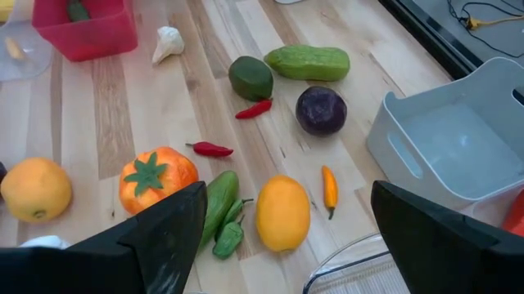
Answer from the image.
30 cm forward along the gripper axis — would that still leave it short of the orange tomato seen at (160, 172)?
No.

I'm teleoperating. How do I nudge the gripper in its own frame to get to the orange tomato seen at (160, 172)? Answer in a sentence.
In the gripper's frame, the offset from the fingertips to the orange tomato seen at (160, 172) is 11.7 cm left, 6.0 cm down and 14.3 cm forward.

